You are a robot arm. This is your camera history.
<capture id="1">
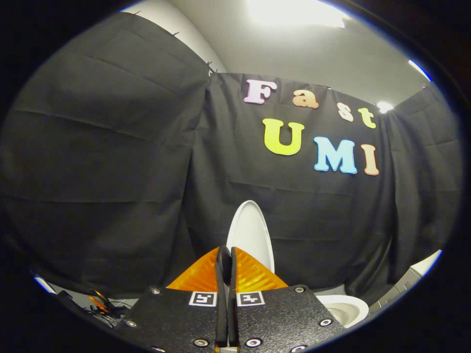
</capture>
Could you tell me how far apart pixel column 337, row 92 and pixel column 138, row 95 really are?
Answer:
175.6 centimeters
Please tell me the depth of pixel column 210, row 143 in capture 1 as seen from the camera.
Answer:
104.8 centimeters
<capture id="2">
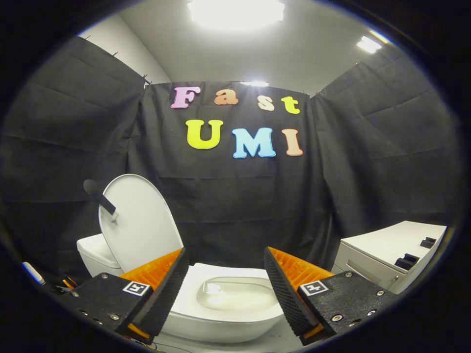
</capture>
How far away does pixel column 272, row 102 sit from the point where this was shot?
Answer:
144.8 centimeters
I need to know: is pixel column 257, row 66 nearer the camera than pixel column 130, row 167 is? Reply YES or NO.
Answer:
NO
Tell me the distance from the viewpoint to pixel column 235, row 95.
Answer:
143.1 centimeters
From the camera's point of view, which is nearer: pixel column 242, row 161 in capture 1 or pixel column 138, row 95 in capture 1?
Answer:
pixel column 138, row 95 in capture 1
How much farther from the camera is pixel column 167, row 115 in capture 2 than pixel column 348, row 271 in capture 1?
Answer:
40.6 centimeters
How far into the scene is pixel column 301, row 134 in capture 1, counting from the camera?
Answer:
110.7 centimeters
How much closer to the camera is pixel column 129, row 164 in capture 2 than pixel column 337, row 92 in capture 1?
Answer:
16.2 centimeters
